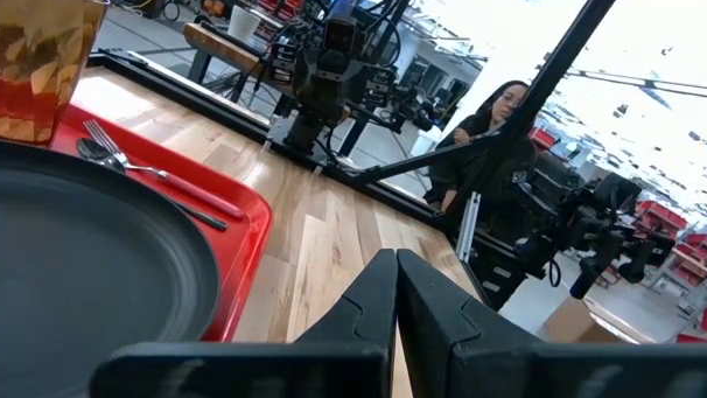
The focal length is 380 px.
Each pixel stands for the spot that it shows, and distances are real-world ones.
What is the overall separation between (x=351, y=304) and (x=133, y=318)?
25.9cm

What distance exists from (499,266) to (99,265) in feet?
2.62

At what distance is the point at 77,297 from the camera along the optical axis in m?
0.26

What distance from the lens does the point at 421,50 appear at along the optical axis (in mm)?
4785

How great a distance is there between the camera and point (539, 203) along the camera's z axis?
0.83 metres

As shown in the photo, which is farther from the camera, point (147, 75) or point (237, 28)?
point (237, 28)

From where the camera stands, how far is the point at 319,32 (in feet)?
1.90

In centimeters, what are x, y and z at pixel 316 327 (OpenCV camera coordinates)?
(-0.6, 2.1, 6.1)

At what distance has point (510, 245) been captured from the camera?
909 millimetres

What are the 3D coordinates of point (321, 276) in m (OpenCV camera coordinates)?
(-0.038, 0.091, 0.447)

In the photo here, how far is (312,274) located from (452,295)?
37.8 centimetres

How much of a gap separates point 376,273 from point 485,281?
874 mm

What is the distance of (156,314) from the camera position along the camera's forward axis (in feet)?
0.91

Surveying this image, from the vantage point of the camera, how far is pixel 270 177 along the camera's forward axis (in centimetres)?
62.2

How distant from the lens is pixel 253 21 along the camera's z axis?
6.191 feet

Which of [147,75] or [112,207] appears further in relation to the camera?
[147,75]

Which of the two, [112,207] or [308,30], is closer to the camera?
[112,207]

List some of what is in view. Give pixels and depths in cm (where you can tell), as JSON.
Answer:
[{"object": "dark spoon", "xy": [97, 153]}, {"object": "fork", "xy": [165, 176], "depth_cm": 45.0}]
